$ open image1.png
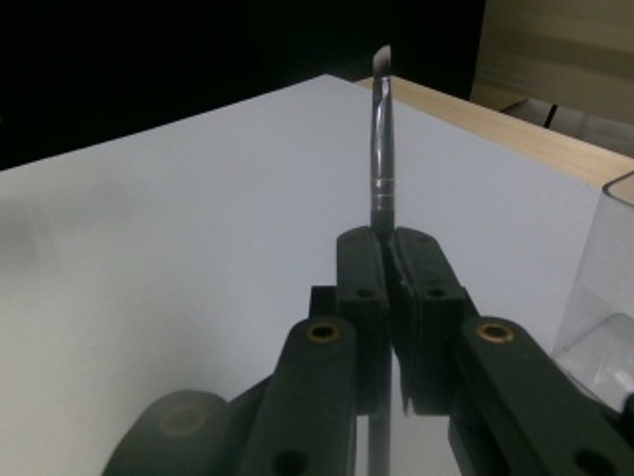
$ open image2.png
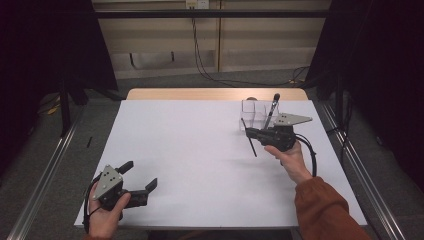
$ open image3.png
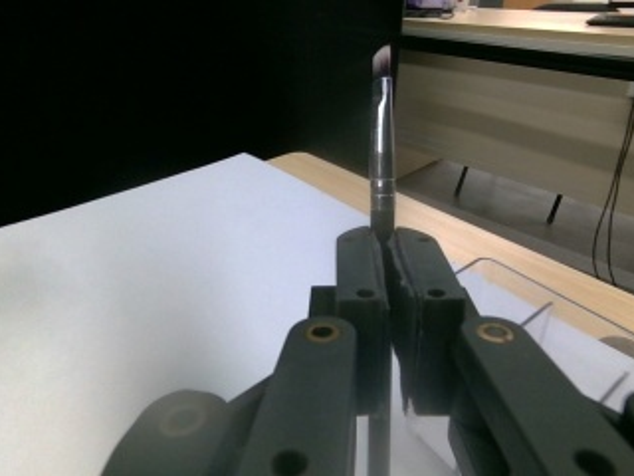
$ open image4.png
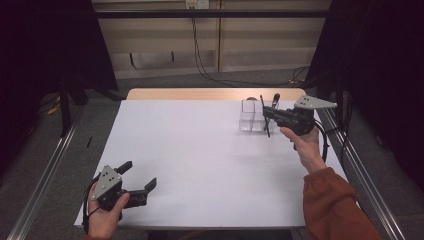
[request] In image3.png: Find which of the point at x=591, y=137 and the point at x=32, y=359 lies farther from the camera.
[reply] The point at x=591, y=137.
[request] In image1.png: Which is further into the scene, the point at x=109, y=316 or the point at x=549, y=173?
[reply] The point at x=549, y=173.
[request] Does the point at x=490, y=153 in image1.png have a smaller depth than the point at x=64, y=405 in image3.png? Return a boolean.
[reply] False
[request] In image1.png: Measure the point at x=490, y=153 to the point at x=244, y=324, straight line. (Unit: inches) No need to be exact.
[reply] Approximately 10 inches.
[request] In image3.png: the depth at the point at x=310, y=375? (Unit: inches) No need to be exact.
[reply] Approximately 2 inches.
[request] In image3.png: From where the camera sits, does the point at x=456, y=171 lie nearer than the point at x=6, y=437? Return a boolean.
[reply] False
